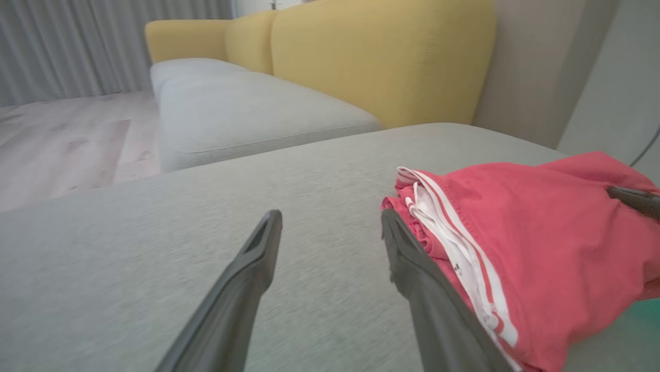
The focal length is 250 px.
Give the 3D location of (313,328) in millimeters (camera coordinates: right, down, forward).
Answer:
(-10, 77, 147)

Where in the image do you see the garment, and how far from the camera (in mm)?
(531,242), 177 mm

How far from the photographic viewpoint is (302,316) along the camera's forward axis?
153 mm

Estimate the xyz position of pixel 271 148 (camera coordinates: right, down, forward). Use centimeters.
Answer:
(-13.1, -11.0, 56.1)

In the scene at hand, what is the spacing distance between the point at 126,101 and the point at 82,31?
3.044ft

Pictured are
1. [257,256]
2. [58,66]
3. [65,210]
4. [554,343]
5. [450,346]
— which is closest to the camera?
[450,346]

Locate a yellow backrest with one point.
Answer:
[381, 57]

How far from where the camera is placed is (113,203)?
0.248 meters

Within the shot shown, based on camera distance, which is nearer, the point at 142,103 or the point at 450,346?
the point at 450,346

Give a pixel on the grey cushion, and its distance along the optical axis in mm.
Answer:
(241, 107), 657 mm

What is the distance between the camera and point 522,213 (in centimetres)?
19.1

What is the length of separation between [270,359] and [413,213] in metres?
0.146

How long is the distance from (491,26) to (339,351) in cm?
85.5

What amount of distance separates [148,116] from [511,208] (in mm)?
2365

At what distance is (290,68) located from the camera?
1216mm

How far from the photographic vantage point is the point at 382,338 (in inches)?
5.75

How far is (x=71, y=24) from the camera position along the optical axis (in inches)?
88.83

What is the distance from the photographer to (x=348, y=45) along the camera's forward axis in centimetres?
81.2

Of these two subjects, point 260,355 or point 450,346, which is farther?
point 260,355

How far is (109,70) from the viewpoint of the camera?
257.4 cm
